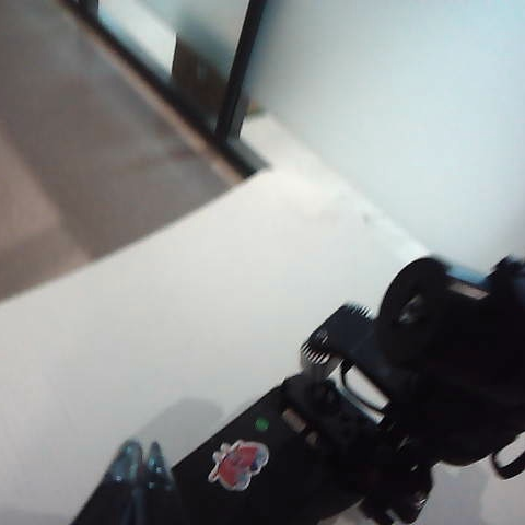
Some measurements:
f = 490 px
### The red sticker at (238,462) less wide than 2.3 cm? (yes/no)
No.

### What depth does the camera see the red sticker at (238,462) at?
379 mm.

